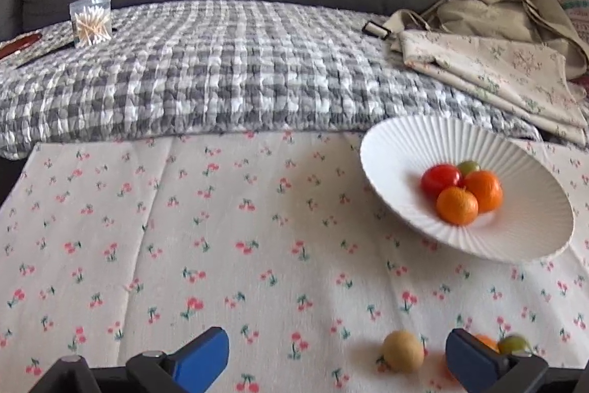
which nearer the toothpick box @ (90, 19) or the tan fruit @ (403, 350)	tan fruit
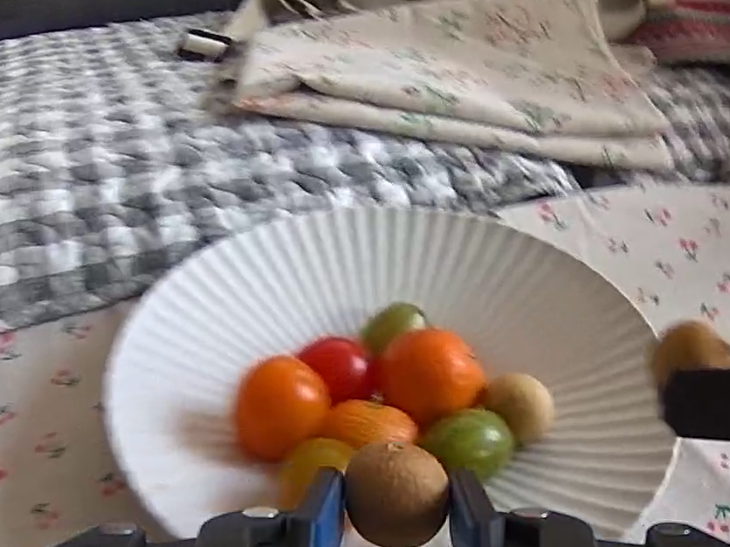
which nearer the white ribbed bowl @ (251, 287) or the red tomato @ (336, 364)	red tomato
